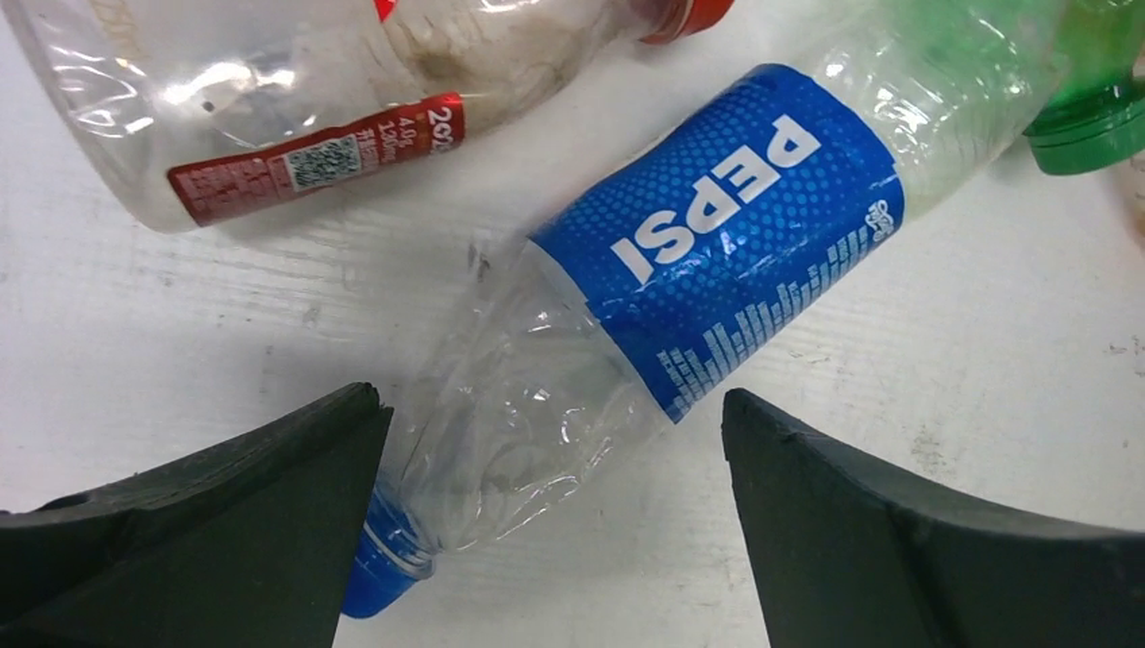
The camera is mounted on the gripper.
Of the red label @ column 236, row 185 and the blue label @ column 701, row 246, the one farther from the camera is the blue label.
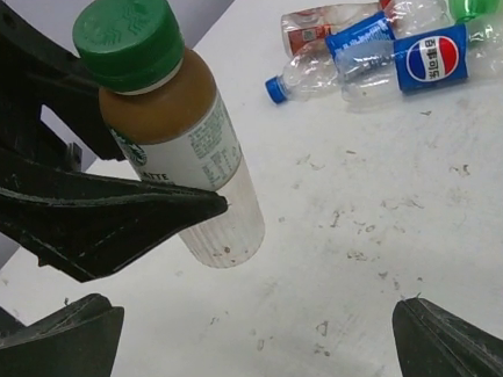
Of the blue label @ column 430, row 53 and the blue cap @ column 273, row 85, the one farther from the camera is the blue cap.
